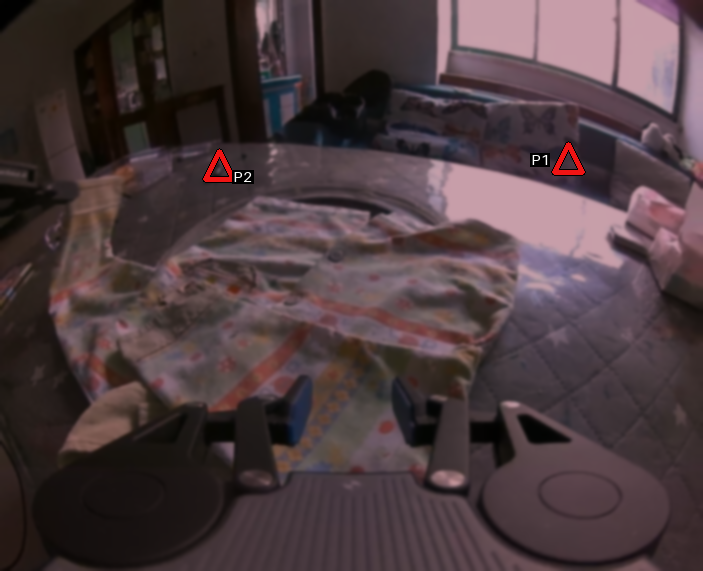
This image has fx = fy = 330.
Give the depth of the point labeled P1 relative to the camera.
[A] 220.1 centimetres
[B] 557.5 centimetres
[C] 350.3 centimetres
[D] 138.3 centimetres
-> [D]
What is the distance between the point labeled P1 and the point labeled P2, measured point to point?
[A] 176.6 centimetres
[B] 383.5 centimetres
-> [A]
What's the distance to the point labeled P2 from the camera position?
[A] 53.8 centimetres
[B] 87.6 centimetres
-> [A]
